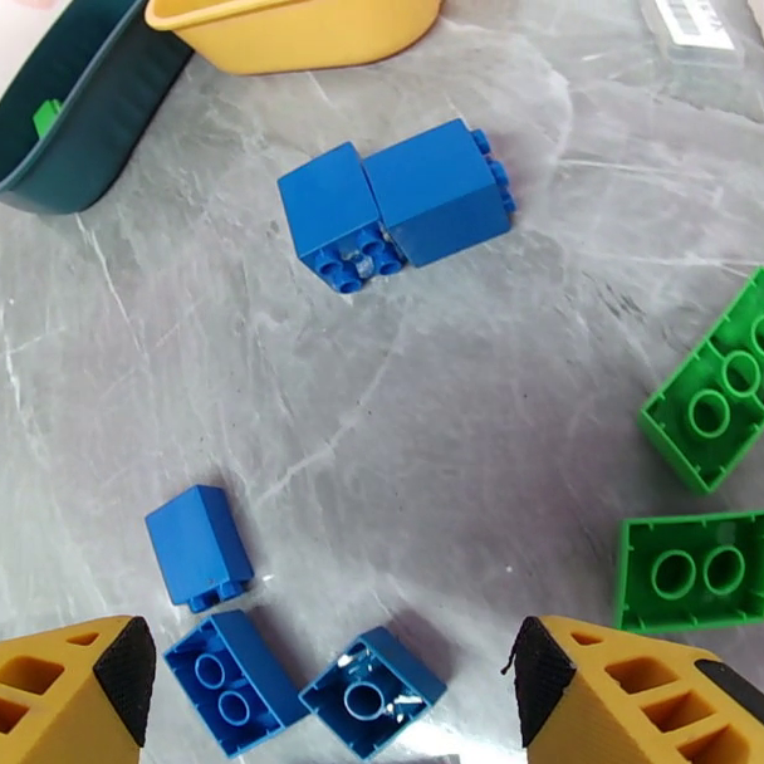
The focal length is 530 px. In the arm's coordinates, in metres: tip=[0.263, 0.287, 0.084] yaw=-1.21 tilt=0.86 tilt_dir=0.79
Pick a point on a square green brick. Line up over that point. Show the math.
Square green brick: at (694, 571)
Going straight down, the gripper lands at: (441, 600)
Gap right in the image ≈ 0.078 m
Gap up in the image ≈ 0.005 m
Image right, in the arm's axes = (cos(yaw), sin(yaw)) = (cos(-1.21), sin(-1.21)) = (0.353, -0.936)
Image up, in the arm's axes = (-sin(yaw), cos(yaw)) = (0.936, 0.353)
Move = gap right × image right + gap up × image up = 0.078 × (0.353, -0.936) + 0.005 × (0.936, 0.353) = (0.032, -0.071) m
Target = tip + move = (0.263, 0.287) + (0.032, -0.071) = (0.295, 0.216) m
Length of the move = √(0.032² + (-0.071)²) = 0.078 m
Already lined up (within 0.02 m)? 0.078 ≥ 0.02, so no
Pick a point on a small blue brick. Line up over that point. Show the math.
Small blue brick: at (205, 566)
Going straight down, the gripper lands at: (441, 600)
Gap right in the image ≈ -0.082 m
Gap up in the image ≈ 0.010 m
Image right, in the arm's axes = (cos(yaw), sin(yaw)) = (cos(-1.21), sin(-1.21)) = (0.353, -0.936)
Image up, in the arm's axes = (-sin(yaw), cos(yaw)) = (0.936, 0.353)
Move = gap right × image right + gap up × image up = -0.082 × (0.353, -0.936) + 0.010 × (0.936, 0.353) = (-0.020, 0.080) m
Target = tip + move = (0.263, 0.287) + (-0.020, 0.080) = (0.243, 0.367) m
Length of the move = √((-0.020)² + 0.080²) = 0.082 m
Already lined up (within 0.02 m)? 0.082 ≥ 0.02, so no
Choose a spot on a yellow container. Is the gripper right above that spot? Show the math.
Yellow container: at (244, 35)
Going straight down, the gripper lands at: (441, 600)
Gap right in the image ≈ -0.060 m
Gap up in the image ≈ 0.241 m
Image right, in the arm's axes = (cos(yaw), sin(yaw)) = (cos(-1.21), sin(-1.21)) = (0.353, -0.936)
Image up, in the arm's axes = (-sin(yaw), cos(yaw)) = (0.936, 0.353)
Move = gap right × image right + gap up × image up = -0.060 × (0.353, -0.936) + 0.241 × (0.936, 0.353) = (0.204, 0.141) m
Target = tip + move = (0.263, 0.287) + (0.204, 0.141) = (0.467, 0.428) m
Length of the move = √(0.204² + 0.141²) = 0.248 m
Lined up (within 0.02 m)? 0.248 ≥ 0.02, so no
